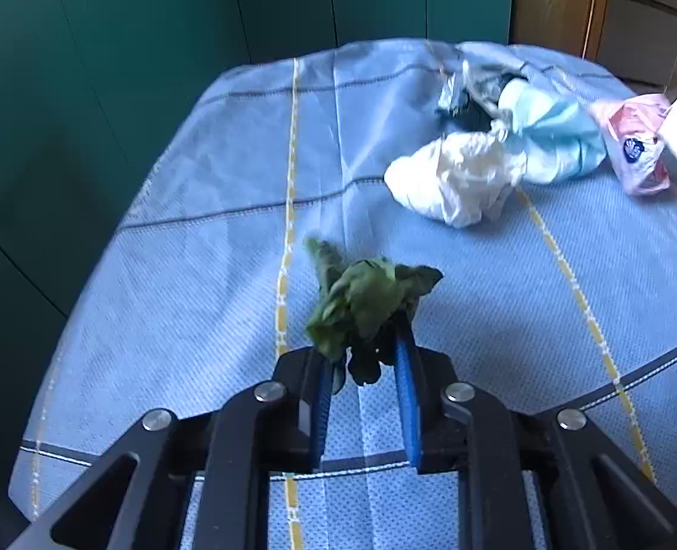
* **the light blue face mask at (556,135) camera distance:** 8 inches
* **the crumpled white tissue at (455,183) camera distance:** 7 inches
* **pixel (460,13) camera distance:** 51 inches
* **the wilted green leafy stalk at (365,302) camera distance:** 4 inches
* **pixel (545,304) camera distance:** 7 inches
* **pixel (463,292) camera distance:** 7 inches
